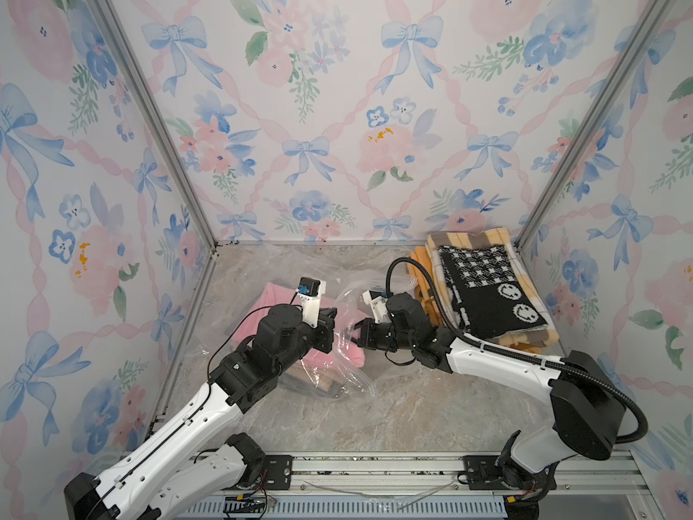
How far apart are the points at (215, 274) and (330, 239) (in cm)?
44.4
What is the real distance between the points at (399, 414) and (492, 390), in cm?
26.7
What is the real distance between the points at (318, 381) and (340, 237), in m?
0.627
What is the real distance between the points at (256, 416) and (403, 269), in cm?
66.7
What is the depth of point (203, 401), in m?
0.470
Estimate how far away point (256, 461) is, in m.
0.658
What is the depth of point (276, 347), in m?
0.521
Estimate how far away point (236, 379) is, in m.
0.495
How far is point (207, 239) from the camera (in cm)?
122.9
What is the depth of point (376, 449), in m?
0.793
